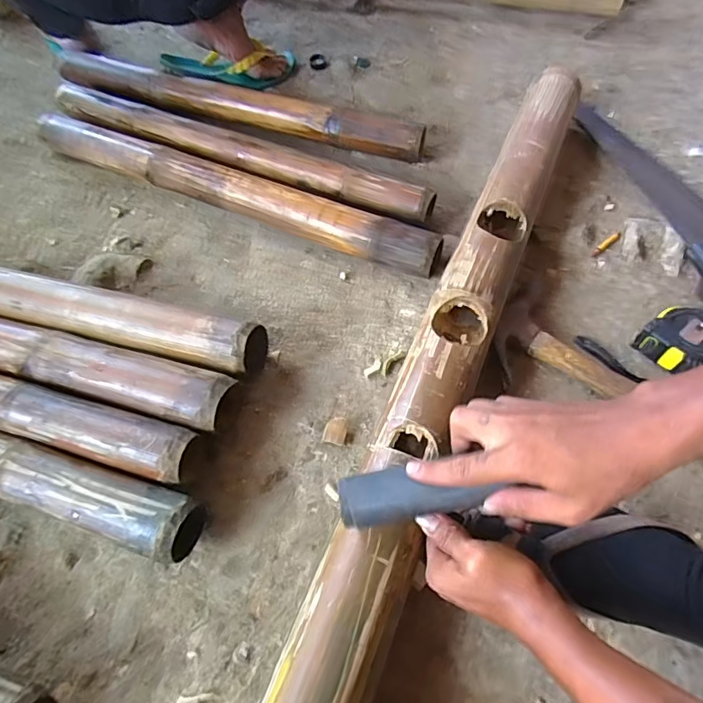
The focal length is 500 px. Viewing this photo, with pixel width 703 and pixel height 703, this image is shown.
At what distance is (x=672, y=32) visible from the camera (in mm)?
962

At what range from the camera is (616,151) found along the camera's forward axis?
2.485 feet

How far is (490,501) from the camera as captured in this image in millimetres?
363

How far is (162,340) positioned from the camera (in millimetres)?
531

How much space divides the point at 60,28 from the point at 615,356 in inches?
36.15

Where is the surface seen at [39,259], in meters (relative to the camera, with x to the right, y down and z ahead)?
(-0.430, -0.126, 0.681)

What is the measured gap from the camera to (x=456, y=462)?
1.168 feet

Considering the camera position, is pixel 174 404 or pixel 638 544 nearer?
pixel 638 544

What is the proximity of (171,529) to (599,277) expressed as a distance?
582 mm

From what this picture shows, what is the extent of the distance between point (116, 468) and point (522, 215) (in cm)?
52.6

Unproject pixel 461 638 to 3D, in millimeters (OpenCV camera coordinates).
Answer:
(98, 256, 445)

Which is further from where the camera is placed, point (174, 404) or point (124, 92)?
point (124, 92)

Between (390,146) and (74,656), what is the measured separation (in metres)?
0.717

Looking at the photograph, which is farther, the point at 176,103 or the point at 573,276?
the point at 176,103

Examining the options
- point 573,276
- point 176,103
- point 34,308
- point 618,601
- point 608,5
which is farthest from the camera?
point 608,5

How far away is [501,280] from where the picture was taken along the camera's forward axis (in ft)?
1.780

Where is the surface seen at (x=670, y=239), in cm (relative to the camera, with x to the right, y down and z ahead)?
(42.6, -14.9, 65.8)

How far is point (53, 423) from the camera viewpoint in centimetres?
48.8

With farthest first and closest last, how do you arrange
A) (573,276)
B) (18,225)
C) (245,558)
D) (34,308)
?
(18,225), (573,276), (34,308), (245,558)

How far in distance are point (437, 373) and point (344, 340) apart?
0.156 metres

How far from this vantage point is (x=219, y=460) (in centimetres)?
51.2

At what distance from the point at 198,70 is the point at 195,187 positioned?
0.949 ft

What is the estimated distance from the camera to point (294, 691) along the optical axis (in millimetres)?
357
